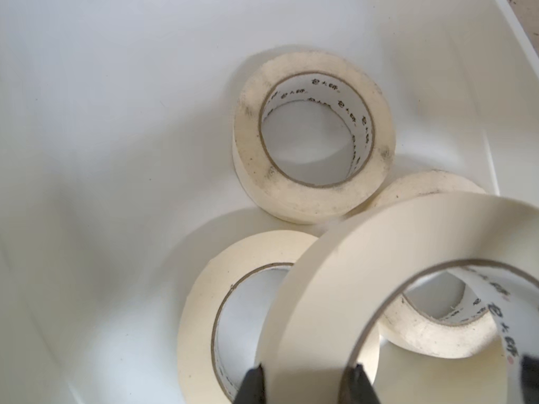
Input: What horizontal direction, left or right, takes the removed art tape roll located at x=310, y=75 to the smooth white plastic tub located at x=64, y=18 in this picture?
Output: Left.
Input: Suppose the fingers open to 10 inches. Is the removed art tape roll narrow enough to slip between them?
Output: Yes.
